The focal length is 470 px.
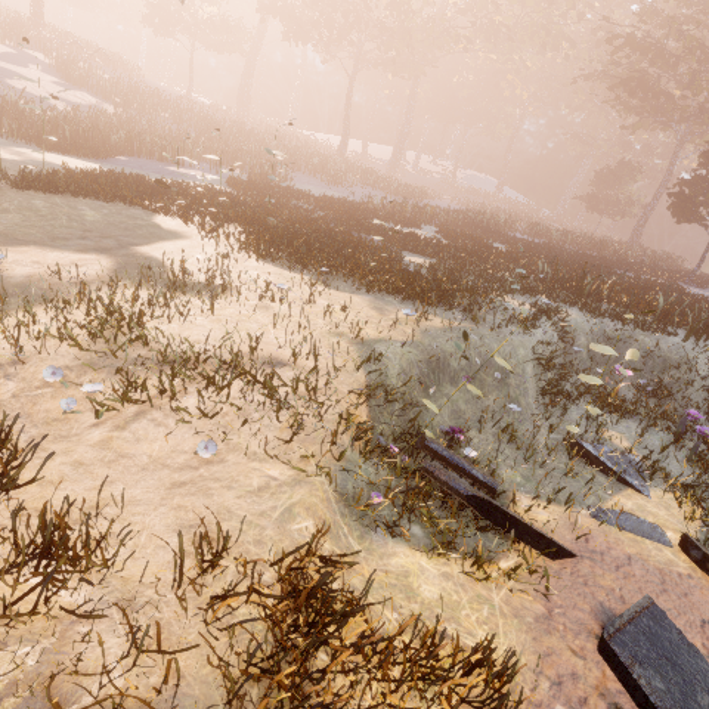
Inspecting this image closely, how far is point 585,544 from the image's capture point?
5462 millimetres

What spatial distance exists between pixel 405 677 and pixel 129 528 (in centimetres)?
261

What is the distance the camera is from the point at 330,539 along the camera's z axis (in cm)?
454

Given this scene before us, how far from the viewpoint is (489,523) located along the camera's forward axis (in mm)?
5454

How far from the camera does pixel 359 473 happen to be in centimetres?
515

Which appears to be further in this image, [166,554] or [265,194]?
[265,194]

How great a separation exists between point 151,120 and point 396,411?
1235 inches

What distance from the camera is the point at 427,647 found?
11.9ft

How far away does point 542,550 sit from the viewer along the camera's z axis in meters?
4.99

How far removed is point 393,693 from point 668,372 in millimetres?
11284

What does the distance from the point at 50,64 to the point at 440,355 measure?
40.0 meters

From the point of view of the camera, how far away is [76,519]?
4073 mm

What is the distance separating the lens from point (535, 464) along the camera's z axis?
23.0 ft

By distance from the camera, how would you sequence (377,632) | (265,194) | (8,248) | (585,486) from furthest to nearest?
(265,194), (8,248), (585,486), (377,632)

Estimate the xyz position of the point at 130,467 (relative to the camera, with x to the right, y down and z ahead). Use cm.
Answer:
(-231, 119, 489)

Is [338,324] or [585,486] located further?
[338,324]

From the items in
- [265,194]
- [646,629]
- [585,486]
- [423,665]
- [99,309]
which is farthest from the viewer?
[265,194]

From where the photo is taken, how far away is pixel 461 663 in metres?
3.70

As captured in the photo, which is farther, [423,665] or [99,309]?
[99,309]

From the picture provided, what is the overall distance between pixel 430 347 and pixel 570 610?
4685 mm

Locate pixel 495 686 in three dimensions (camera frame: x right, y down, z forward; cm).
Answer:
(115, 271, 357)

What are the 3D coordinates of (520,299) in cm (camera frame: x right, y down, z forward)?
(462, -147, 1312)

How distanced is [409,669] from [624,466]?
5480 millimetres
